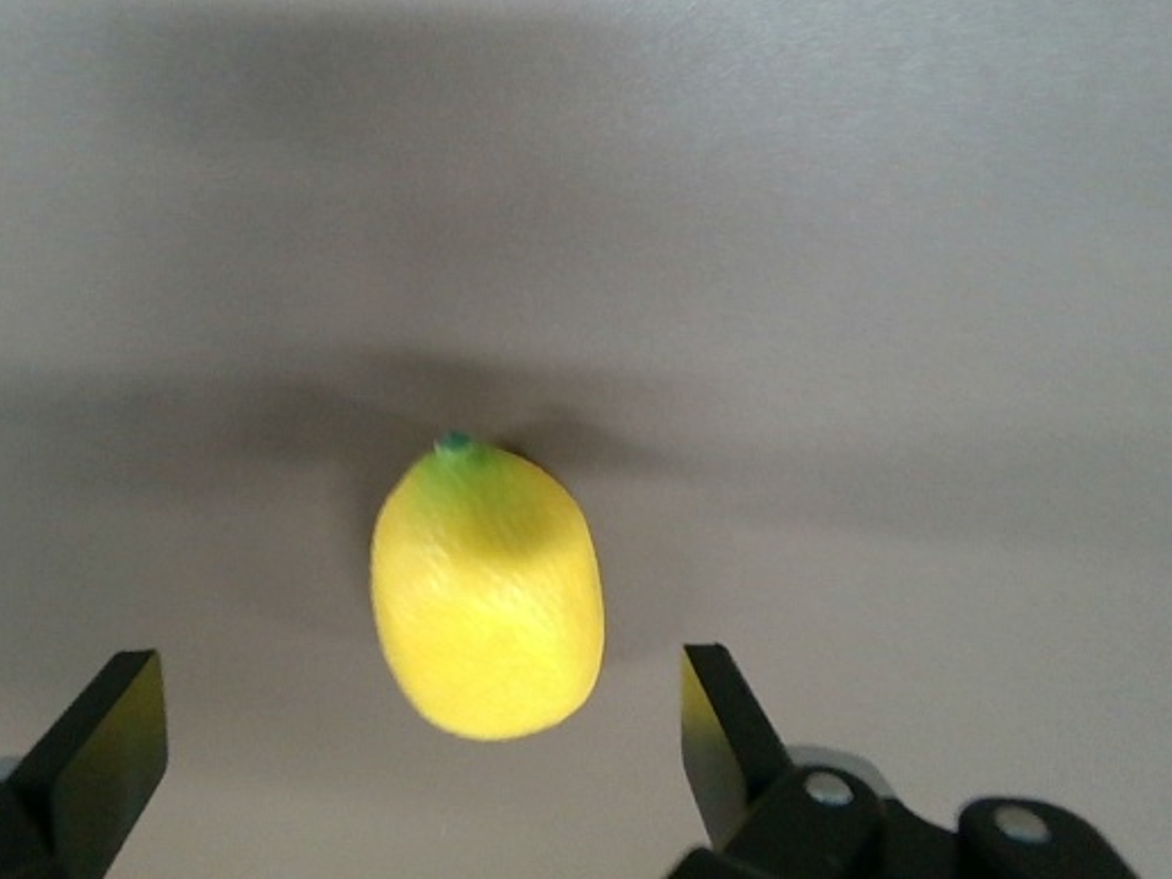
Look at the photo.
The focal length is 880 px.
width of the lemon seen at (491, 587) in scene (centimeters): 6.1
